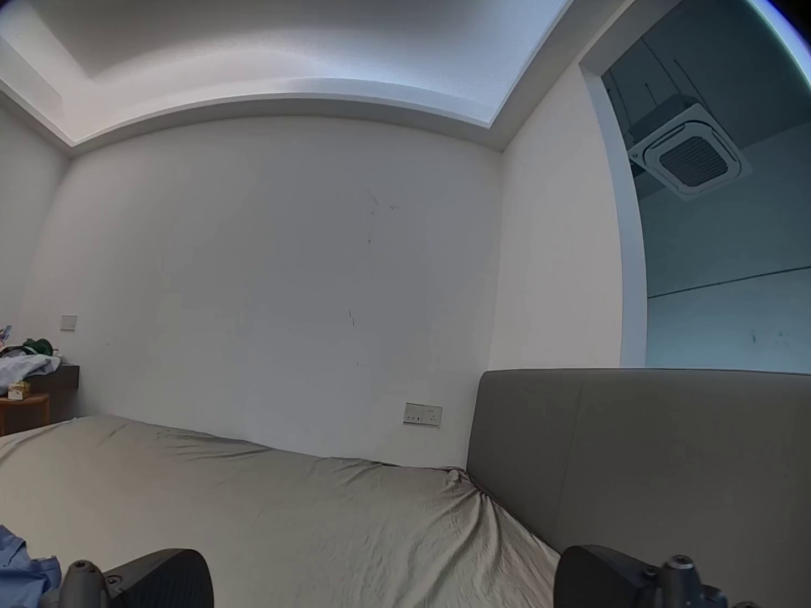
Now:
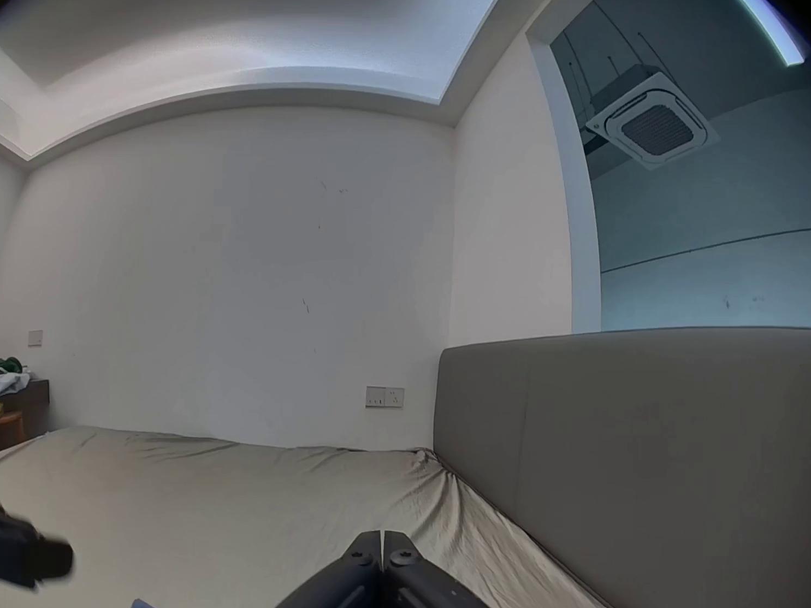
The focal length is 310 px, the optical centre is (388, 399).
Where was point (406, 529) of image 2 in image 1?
[448, 548]
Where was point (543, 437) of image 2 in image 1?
[587, 464]
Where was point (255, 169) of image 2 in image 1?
[306, 178]
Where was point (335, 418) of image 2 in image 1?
[372, 432]
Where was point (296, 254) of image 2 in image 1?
[344, 266]
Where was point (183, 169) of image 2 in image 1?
[232, 171]
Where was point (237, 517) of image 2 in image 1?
[278, 524]
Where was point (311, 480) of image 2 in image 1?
[349, 492]
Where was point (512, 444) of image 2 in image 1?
[554, 470]
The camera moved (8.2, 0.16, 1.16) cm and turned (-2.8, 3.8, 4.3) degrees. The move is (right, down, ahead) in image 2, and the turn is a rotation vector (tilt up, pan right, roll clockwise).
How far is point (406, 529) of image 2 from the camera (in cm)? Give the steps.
Same point in image 1: (448, 548)
Lens distortion: too large to triangulate
Depth by eye ≈ 73.7 cm
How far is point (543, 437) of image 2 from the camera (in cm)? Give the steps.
Same point in image 1: (587, 464)
Lens distortion: too large to triangulate
Depth by eye ≈ 65.0 cm
